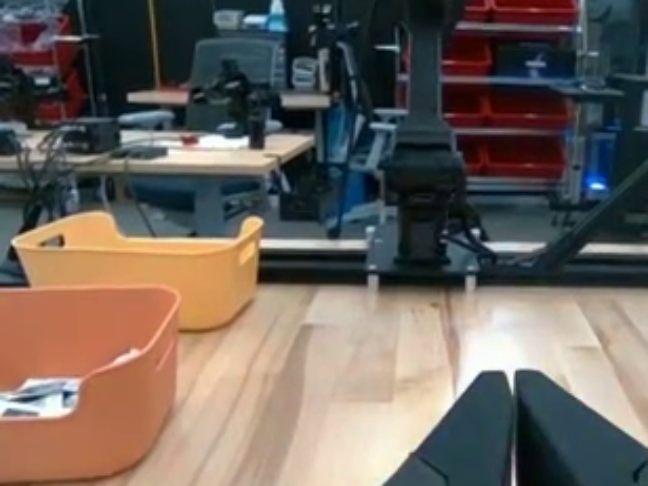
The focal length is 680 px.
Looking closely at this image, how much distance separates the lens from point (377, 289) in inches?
29.44

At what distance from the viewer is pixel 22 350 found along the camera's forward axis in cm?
54.3

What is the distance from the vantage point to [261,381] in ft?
1.79

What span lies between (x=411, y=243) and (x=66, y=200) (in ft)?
6.03

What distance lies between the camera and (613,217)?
2.352 ft

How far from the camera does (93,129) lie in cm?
225.7

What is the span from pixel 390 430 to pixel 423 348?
0.14m

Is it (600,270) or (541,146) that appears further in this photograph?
(541,146)

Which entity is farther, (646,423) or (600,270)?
(600,270)

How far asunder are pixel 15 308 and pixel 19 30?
4.08 m

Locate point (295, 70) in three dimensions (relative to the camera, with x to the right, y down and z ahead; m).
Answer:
(-0.164, -1.150, 4.766)

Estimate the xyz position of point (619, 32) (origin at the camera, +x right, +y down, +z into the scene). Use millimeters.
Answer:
(1875, -1350, 4154)

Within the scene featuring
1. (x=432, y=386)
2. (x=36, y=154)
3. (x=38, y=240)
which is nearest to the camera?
(x=432, y=386)

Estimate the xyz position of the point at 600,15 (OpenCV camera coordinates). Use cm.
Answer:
(177.4, -147.1, 422.5)

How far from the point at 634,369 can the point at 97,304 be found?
0.42 metres

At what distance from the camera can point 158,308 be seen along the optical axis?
20.69 inches

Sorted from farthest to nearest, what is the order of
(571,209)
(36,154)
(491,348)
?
1. (571,209)
2. (36,154)
3. (491,348)

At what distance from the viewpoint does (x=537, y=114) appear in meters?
4.46

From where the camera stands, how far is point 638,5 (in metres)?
3.78

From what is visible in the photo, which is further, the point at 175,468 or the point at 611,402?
the point at 611,402

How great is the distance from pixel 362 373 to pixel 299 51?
14.330 ft

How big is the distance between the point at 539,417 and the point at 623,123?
13.497 feet

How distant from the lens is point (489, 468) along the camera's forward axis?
6.8 centimetres
